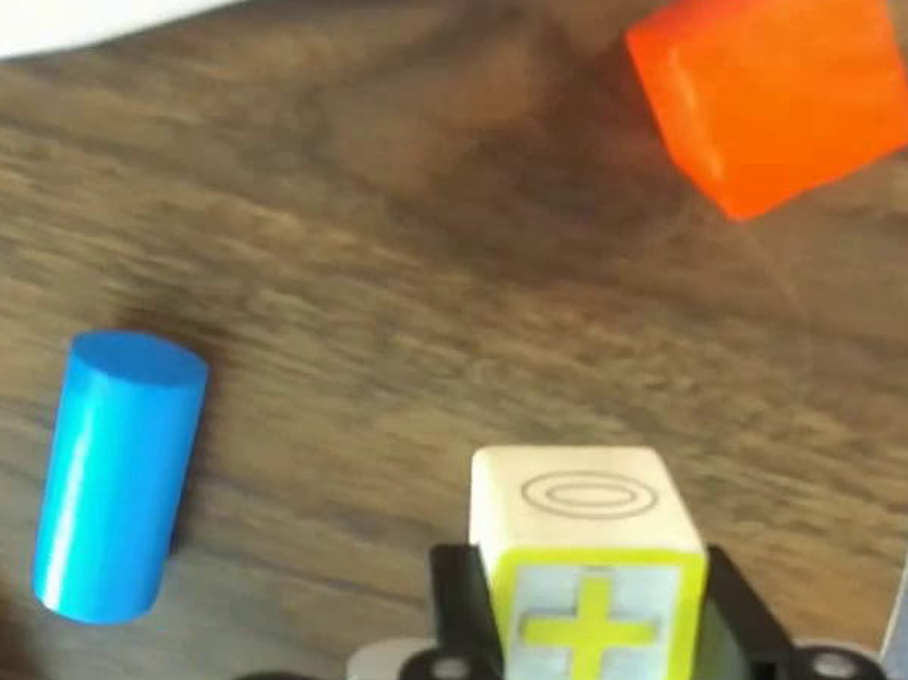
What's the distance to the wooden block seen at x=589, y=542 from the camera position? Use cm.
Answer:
Around 15.1 centimeters.
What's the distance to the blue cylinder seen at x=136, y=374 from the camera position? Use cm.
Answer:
Around 23.3 centimeters.
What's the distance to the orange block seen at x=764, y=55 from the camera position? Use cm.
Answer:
Around 16.8 centimeters.
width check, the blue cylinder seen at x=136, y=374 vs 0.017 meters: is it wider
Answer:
Yes.
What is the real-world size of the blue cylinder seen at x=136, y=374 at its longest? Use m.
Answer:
Around 0.066 meters.
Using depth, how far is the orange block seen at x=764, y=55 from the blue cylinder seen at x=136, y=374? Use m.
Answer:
Around 0.134 meters.
